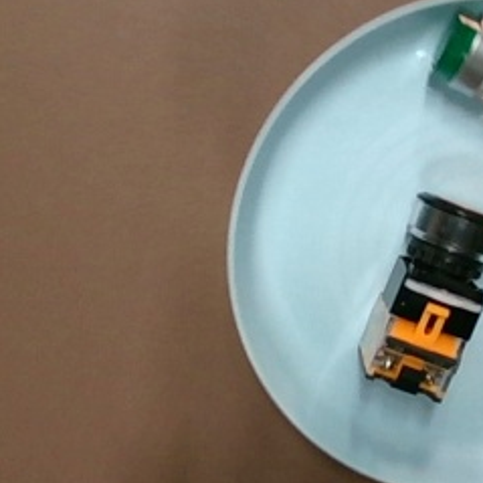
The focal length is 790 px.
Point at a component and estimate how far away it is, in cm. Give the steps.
Location: (429, 306)
Edges: (397, 386), (468, 208)
Apparent size = sqrt((468 - 397)^2 + (386 - 208)^2) = 192 px
Real size ≈ 6.5 cm
Distance from the camera = focal length * real size / apparent size = 790 * 6.5 / 192 = 26.7 cm
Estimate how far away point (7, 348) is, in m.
0.296
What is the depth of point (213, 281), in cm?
29.3
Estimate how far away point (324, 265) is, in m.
0.291
